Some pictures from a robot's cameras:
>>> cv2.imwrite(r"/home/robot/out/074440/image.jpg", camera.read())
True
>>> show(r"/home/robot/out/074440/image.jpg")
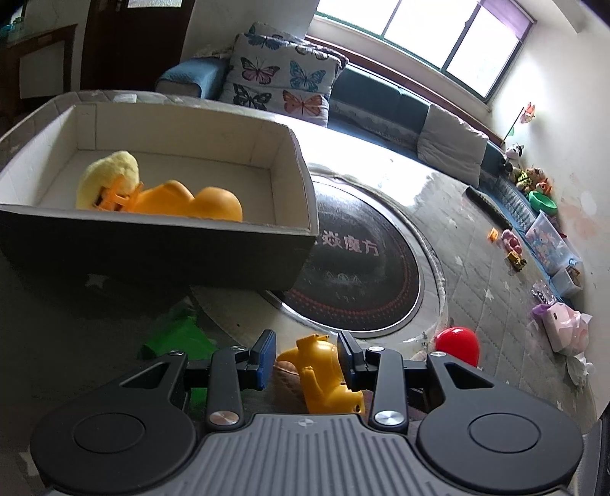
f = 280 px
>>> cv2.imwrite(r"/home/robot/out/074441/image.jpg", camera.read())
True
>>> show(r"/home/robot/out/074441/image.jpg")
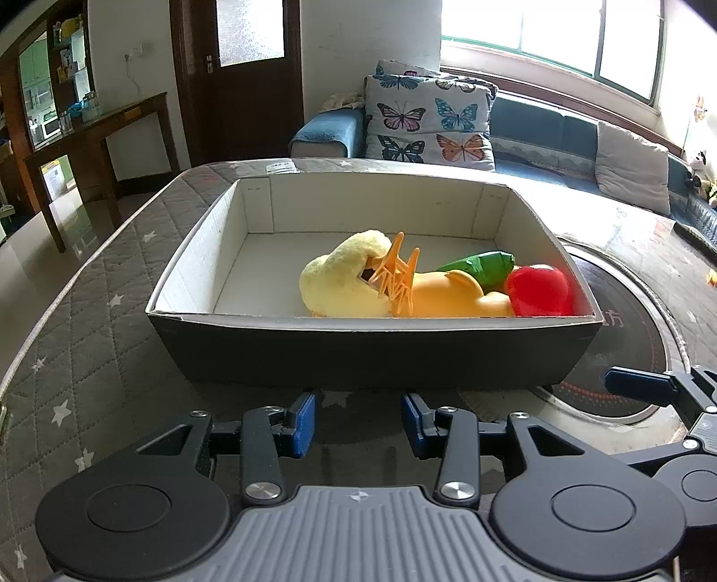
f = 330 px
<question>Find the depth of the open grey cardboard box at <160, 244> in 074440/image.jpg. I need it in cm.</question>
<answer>16.9 centimeters</answer>
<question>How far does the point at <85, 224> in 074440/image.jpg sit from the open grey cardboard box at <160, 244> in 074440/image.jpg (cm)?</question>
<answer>5.5 centimeters</answer>
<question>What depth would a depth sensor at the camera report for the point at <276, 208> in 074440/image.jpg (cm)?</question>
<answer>29.8 centimeters</answer>
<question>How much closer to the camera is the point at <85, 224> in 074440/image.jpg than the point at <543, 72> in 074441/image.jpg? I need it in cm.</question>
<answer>153.8 centimeters</answer>
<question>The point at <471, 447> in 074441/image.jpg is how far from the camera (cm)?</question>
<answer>7.9 centimeters</answer>
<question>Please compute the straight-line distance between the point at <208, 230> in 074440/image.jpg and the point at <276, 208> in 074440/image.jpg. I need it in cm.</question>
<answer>14.0 centimeters</answer>
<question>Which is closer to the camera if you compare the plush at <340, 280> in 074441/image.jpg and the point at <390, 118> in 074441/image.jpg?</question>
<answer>the plush at <340, 280> in 074441/image.jpg</answer>
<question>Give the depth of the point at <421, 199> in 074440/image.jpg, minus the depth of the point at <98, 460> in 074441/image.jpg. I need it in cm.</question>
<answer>31.5 centimeters</answer>
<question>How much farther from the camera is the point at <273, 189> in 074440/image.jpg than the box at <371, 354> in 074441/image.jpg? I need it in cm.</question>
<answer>14.3 centimeters</answer>
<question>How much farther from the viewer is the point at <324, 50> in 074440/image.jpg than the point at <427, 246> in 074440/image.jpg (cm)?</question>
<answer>92.4 centimeters</answer>
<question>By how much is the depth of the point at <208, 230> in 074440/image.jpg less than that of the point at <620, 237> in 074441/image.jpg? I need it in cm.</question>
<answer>22.2 centimeters</answer>
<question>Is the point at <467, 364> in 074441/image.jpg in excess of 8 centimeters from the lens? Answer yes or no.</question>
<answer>yes</answer>
